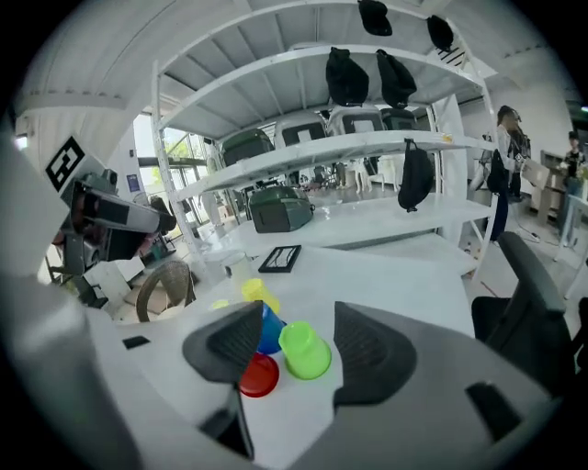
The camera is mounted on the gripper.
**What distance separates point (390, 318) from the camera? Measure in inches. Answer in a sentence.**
Looking through the camera, point (390, 318) is about 2.3 in away.

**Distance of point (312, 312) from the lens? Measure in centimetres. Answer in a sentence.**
From the lens, point (312, 312) is about 25.8 cm away.

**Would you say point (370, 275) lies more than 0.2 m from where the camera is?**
Yes.

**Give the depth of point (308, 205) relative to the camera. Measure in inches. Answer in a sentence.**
In this image, the depth of point (308, 205) is roughly 30.4 in.

